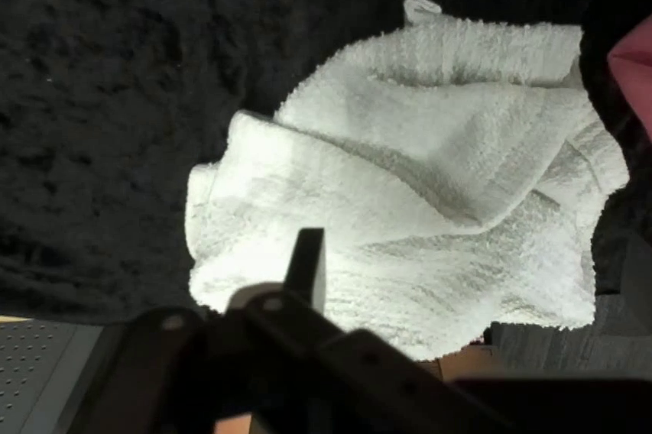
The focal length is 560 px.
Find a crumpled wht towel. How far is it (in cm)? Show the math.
Position in the image: (415, 190)
Endpoints: (226, 142), (601, 212)
Size in pixels = √((601 − 226)² + (212 − 142)²) = 381 px
True size ≈ 15.4 cm
Depth = focal length × true size ÷ size in pixels = 560 × 15.4 ÷ 381 = 22.6 cm
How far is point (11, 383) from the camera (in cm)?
102.2
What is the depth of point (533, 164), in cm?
20.6
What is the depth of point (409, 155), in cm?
20.9
